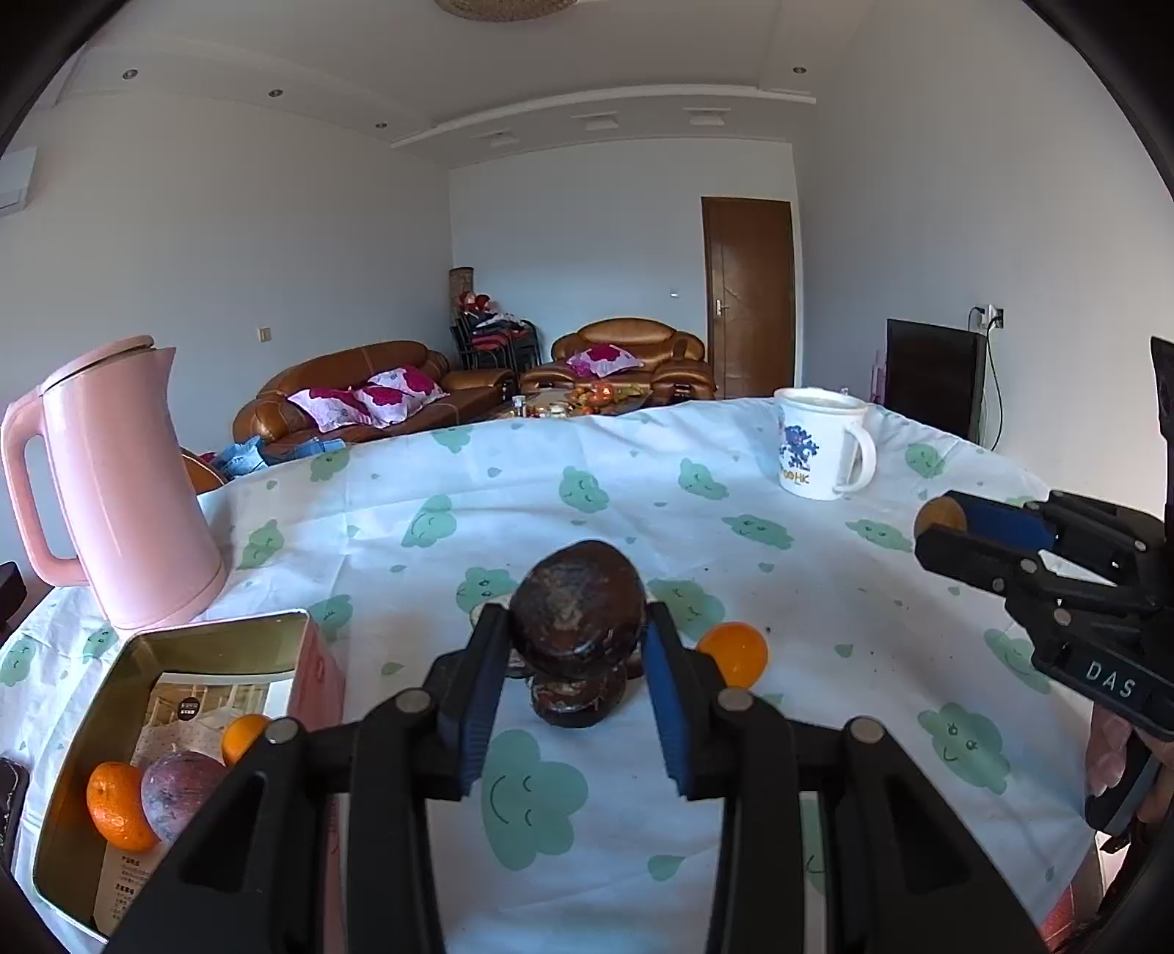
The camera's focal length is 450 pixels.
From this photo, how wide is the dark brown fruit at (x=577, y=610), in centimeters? 3.7
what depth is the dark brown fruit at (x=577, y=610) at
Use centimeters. 10.8
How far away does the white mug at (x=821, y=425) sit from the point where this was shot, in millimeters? 364
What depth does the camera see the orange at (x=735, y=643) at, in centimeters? 19.5
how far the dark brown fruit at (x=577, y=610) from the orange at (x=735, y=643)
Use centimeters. 12.1
